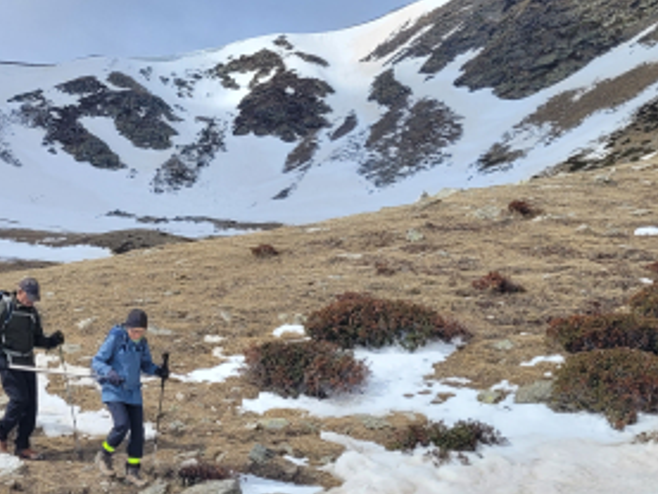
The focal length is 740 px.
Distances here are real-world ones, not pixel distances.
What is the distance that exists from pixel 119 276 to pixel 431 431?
16.0m

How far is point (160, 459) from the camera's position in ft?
32.4

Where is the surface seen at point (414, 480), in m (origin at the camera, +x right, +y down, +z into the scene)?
(0.93, 2.81, 9.22)

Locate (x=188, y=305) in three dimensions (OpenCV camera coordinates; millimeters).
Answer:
(-3783, 1560, 19321)

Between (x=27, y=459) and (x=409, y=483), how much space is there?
5.15 metres

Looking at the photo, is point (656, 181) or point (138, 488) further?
point (656, 181)

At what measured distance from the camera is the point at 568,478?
972cm

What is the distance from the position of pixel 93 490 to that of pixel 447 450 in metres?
4.72

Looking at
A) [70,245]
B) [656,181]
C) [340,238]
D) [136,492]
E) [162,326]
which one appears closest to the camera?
[136,492]

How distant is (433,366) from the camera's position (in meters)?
14.1

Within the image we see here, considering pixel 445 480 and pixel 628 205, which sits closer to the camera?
pixel 445 480

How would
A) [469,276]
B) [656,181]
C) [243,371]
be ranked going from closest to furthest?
[243,371]
[469,276]
[656,181]

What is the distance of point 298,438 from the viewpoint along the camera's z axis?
11.3 meters

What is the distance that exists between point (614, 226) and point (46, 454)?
2052 centimetres

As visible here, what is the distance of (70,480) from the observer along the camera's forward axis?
29.2ft

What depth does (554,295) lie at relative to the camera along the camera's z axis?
59.7ft

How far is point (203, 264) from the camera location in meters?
25.2

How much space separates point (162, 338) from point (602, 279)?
10.6 metres

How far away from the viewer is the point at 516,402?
1230cm

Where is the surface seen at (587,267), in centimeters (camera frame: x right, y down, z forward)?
(626, 56, 2093)

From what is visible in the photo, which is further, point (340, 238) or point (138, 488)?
point (340, 238)

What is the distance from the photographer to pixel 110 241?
231 ft

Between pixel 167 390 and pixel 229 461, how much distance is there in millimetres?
3549
